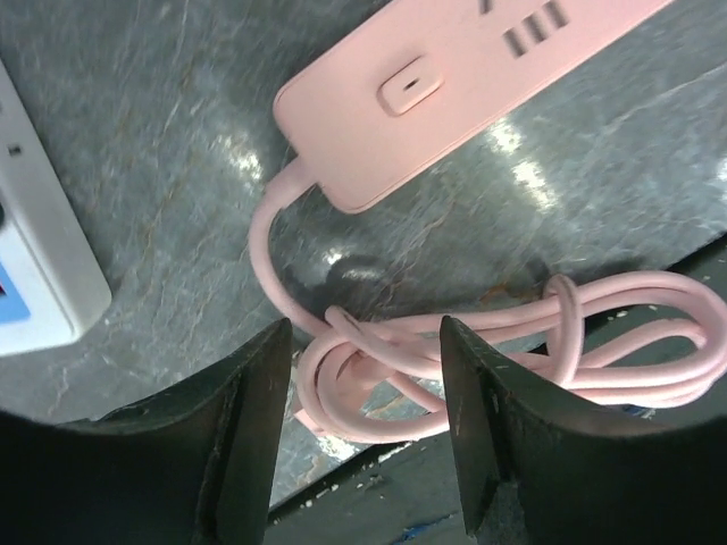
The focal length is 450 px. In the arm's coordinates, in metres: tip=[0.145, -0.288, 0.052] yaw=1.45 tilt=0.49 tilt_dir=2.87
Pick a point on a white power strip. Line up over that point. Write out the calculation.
White power strip: pixel (53, 288)
Spot straight below the gripper: (358, 280)
Offset right in the image: about -0.105 m
Offset up in the image: about 0.015 m
Image right, in the arm's axes = (cos(yaw), sin(yaw)) = (cos(1.45), sin(1.45)) = (0.121, 0.993)
Image up, in the arm's axes = (-sin(yaw), cos(yaw)) = (-0.993, 0.121)
Move = offset right * image right + offset up * image up = -0.105 * (0.121, 0.993) + 0.015 * (-0.993, 0.121) = (-0.028, -0.102) m
Target = tip + move = (0.145, -0.288) + (-0.028, -0.102) = (0.117, -0.390) m
Length of the move = sqrt((-0.028)^2 + (-0.102)^2) = 0.106 m
Lined up to begin with (within 0.02 m)? 0.106 >= 0.02, so no
